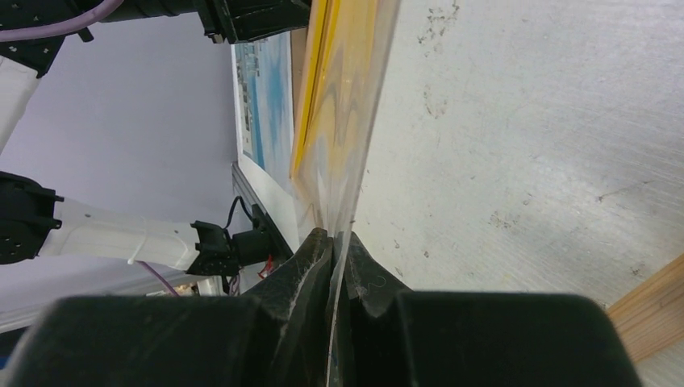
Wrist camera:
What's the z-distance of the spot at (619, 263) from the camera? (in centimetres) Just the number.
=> 15.0
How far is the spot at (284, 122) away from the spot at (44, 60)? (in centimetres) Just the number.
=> 26.0
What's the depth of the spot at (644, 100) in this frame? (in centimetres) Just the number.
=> 13.4
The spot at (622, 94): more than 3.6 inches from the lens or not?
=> Yes
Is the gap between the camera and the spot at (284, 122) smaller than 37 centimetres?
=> No
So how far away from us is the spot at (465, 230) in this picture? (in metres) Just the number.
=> 0.227
